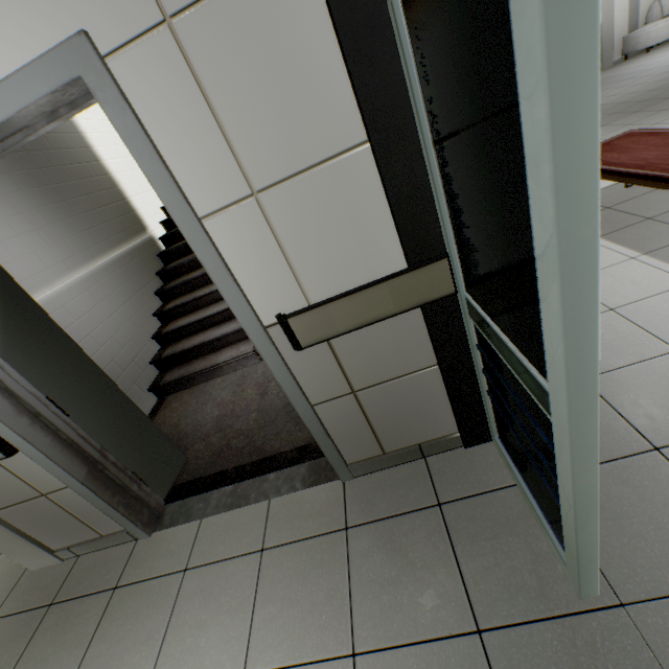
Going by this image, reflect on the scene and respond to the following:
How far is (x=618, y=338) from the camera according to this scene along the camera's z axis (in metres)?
2.07

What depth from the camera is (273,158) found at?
1138mm

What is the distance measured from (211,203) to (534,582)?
1888mm

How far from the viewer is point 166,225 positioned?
5184mm

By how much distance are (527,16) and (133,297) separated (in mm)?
4514

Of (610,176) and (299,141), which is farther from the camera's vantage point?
(610,176)

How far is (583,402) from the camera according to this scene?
2.35 ft

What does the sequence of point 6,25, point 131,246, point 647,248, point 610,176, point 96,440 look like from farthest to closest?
point 131,246 → point 610,176 → point 647,248 → point 96,440 → point 6,25

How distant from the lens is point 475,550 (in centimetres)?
146

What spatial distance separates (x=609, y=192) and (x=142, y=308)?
18.1ft

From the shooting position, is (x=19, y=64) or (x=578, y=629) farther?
(x=578, y=629)

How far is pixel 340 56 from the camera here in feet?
3.30

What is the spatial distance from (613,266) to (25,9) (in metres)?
3.51

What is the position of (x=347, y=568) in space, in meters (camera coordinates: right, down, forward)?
(0.06, 1.12, 1.61)

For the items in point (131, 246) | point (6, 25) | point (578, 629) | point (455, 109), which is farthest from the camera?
point (131, 246)

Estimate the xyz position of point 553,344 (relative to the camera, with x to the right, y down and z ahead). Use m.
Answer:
(0.44, 0.02, 0.67)

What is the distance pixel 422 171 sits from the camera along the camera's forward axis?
45.0 inches

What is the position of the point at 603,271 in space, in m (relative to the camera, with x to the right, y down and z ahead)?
(2.11, -0.50, 2.63)

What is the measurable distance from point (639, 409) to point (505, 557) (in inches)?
40.2

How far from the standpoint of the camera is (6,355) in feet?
5.95

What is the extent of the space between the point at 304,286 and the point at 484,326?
709mm

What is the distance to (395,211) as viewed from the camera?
1207mm

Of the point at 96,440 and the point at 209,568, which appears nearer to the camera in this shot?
the point at 209,568
